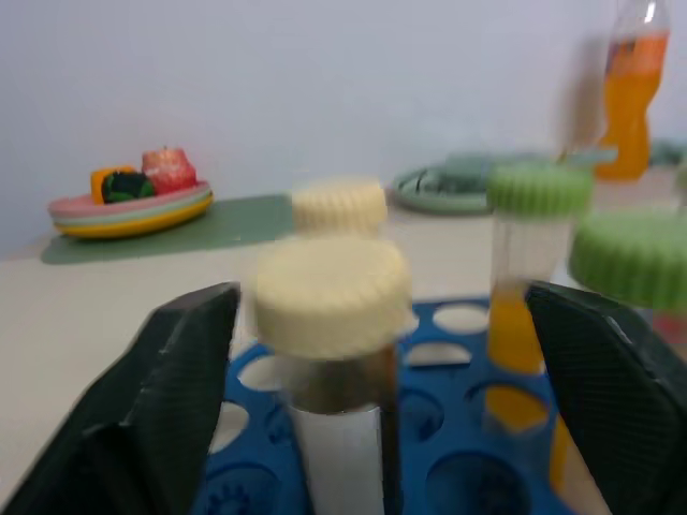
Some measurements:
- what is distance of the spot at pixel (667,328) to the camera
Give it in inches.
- 3.3 in.
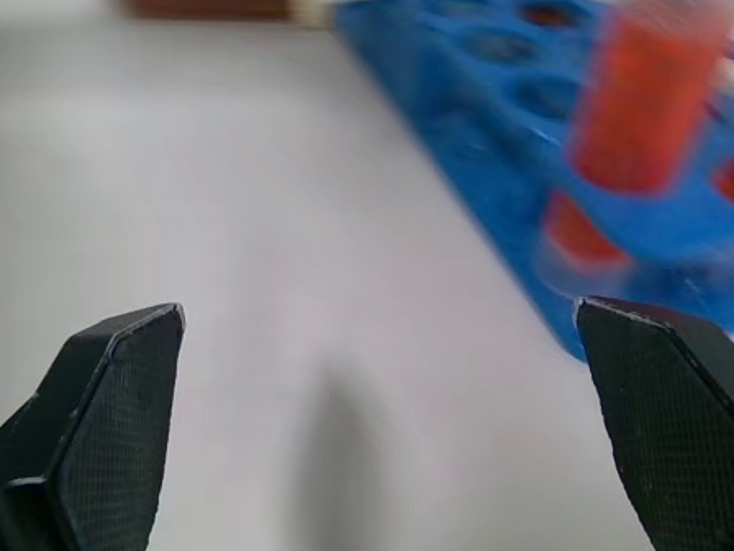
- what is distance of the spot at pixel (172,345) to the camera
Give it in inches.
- 3.9 in.
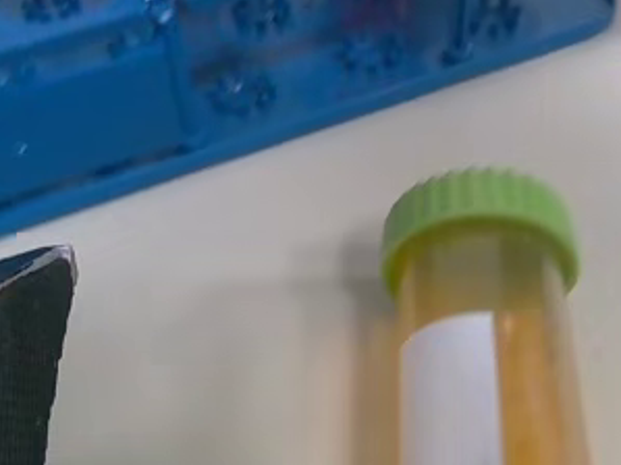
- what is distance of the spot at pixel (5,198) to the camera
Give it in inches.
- 7.1 in.
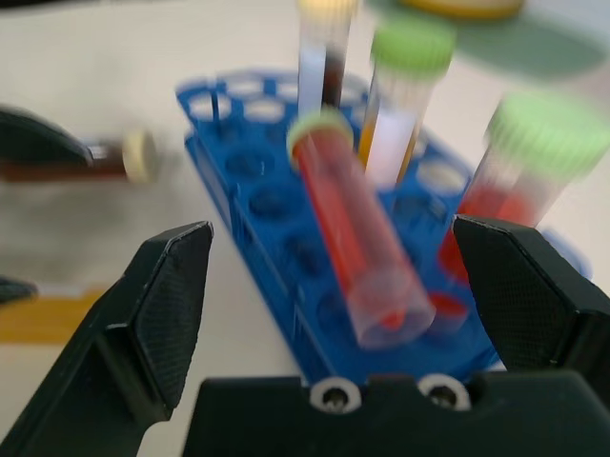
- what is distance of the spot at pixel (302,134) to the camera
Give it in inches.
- 7.5 in.
